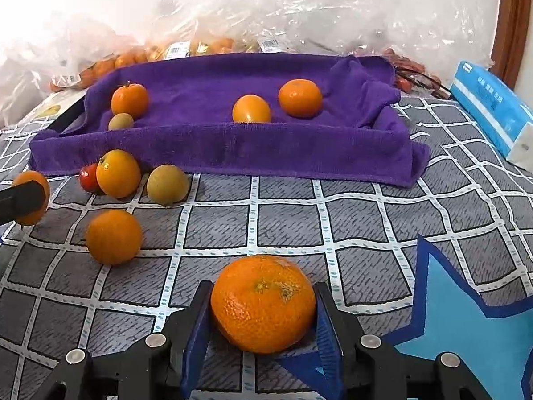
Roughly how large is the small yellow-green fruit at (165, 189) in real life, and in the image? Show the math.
True span ≈ 2.6 cm
Endpoints: (161, 204), (174, 165)
Apparent span = sqrt((174 - 161)^2 + (204 - 165)^2) = 41 px
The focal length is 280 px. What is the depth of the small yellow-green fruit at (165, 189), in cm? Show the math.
Depth = focal length * true span / apparent span = 280 * 2.6 / 41 = 17.8 cm
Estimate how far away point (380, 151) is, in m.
0.169
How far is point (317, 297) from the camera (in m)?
0.105
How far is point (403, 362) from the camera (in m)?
0.064
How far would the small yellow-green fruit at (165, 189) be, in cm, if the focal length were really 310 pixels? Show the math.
Depth = focal length * true span / apparent span = 310 * 2.6 / 41 = 19.7 cm
